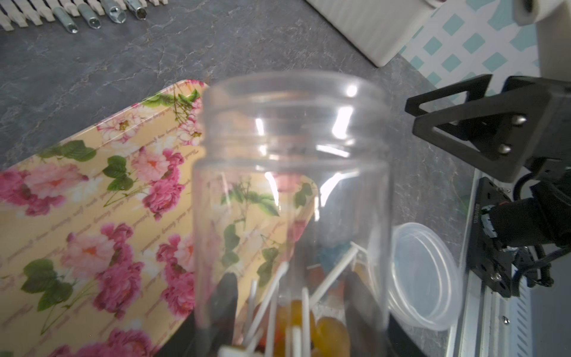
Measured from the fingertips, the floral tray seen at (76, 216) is one hundred eighty-eight millimetres away.
